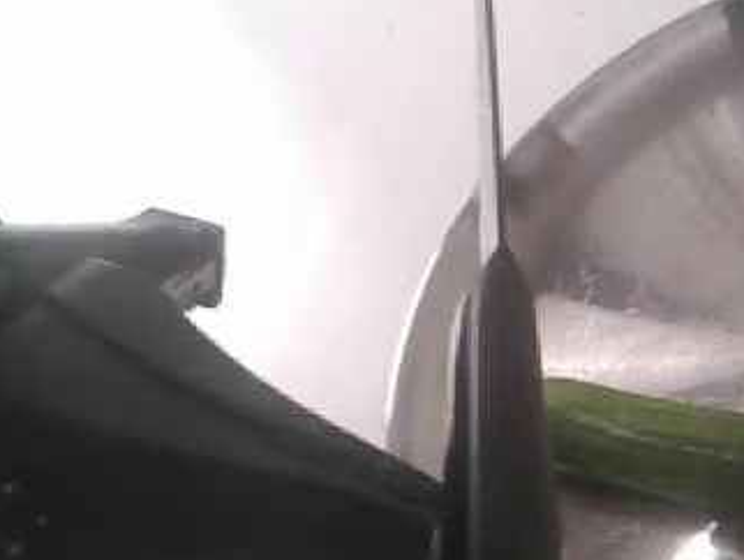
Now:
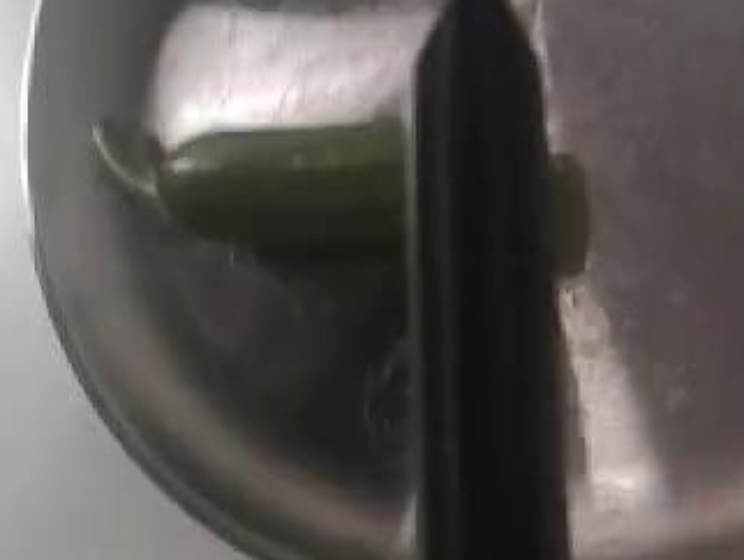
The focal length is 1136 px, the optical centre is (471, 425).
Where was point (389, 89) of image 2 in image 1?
[704, 381]
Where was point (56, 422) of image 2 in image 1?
hidden
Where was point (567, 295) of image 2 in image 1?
out of view
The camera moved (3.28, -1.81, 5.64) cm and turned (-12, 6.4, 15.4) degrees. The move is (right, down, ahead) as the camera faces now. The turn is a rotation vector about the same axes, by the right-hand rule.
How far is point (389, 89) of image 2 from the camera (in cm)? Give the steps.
Match in image 1: (704, 381)
Lens distortion: small
Corrected for the turn = (704, 381) rotated by (12, -6.4, -15.4) degrees = (528, 97)
Disparity in x = 528 - 389 = 139 px
Pixels from centre = 528 - 471 = 57 px
Depth = (focal length * move right - pixels from centre * move ahead) / disparity = (1136 * 3.28 - 57 * 5.64) / 139 = (3726.08 - 321.48) / 139 = 3404.6 / 139 = 24.5 cm
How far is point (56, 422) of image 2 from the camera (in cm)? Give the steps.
Match in image 1: hidden, so can't triangulate
Estimated depth ≈ 27.6 cm
